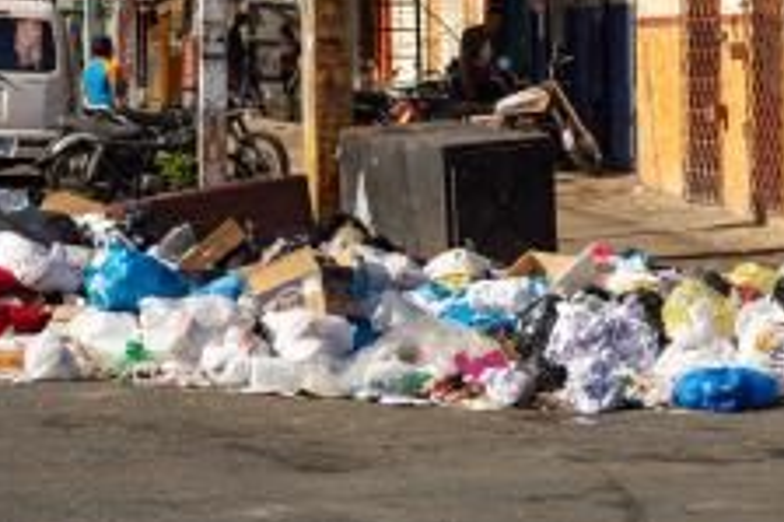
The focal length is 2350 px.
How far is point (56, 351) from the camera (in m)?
12.008
